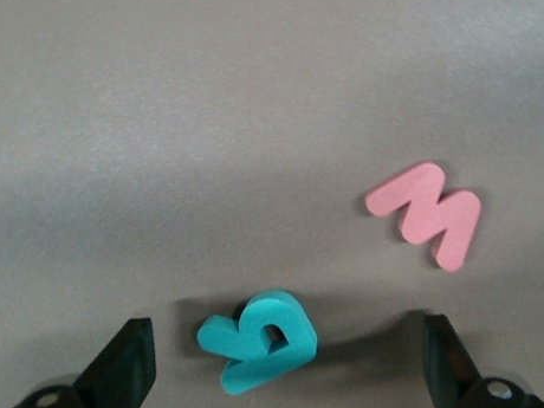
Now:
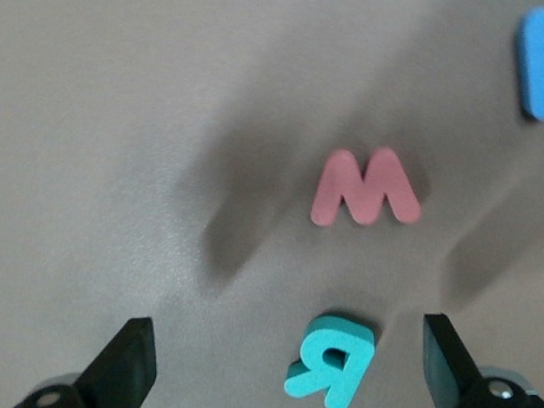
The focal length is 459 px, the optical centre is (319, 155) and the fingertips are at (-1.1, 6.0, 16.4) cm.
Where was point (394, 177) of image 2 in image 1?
[464, 222]
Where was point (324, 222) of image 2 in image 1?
[376, 212]
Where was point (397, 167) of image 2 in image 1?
[474, 215]
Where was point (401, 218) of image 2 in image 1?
[441, 260]
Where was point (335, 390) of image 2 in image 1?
[242, 368]
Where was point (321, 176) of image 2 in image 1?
[405, 171]
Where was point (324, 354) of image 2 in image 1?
[265, 327]
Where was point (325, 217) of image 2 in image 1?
[381, 207]
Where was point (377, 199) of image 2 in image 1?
[436, 229]
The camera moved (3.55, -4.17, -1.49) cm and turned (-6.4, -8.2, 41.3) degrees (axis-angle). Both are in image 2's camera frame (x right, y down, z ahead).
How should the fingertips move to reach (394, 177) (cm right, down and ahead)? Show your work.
In image 1: (464, 222)
Lens distortion: small
With the camera's turn undone = (464, 222) rotated by (6.4, 8.2, -41.3) degrees = (526, 34)
Shift in y = 34 − 177 = -143 px
Pixels from centre = 34 − 155 = -121 px
Depth = (focal length × move down − pixels from centre × move ahead) / shift = (459 × (-4.17) − (-121) × (-1.49)) / (-143) = (-1914.03 − 180.29) / (-143) = -2094.32 / (-143) = 14.6 cm
Right of the camera = (x − centre x) × depth / focal length = (394 − 319) × 14.6 / 459 = 2.4 cm
Down from the camera = (y − centre y) × depth / focal length = (177 − 155) × 14.6 / 459 = 0.7 cm
From the fingertips = (right, down, depth) − fingertips = (2.4, 0.7, 14.6) − (-1.1, 6.0, 16.4) = (3.5, -5.3, -1.8) cm
Between the fingers? no
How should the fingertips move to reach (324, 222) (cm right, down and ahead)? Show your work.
In image 1: (376, 212)
Lens distortion: small
With the camera's turn undone = (376, 212) rotated by (6.4, 8.2, -41.3) degrees = (445, 89)
Shift in y = 89 − 222 = -133 px
Pixels from centre = 89 − 155 = -66 px
Depth = (focal length × move down − pixels from centre × move ahead) / shift = (459 × (-4.17) − (-66) × (-1.49)) / (-133) = (-1914.03 − 98.34) / (-133) = -2012.37 / (-133) = 15.1 cm
Right of the camera = (x − centre x) × depth / focal length = (324 − 319) × 15.1 / 459 = 0.2 cm
Down from the camera = (y − centre y) × depth / focal length = (222 − 155) × 15.1 / 459 = 2.2 cm
From the fingertips = (right, down, depth) − fingertips = (0.2, 2.2, 15.1) − (-1.1, 6.0, 16.4) = (1.3, -3.8, -1.3) cm
Between the fingers? no
